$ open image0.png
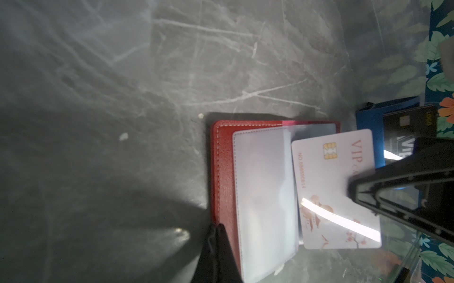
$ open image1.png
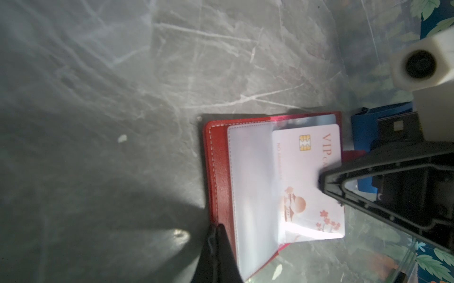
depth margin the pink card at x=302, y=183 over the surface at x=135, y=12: 0.051 m
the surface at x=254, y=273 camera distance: 0.107 m
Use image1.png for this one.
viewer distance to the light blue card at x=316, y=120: 0.129 m
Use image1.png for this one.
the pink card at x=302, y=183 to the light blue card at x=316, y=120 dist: 0.050 m
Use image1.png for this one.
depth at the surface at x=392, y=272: 0.358 m
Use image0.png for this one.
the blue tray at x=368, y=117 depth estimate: 0.193 m
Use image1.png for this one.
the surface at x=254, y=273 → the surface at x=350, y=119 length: 0.202 m
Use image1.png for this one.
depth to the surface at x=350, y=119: 0.201 m
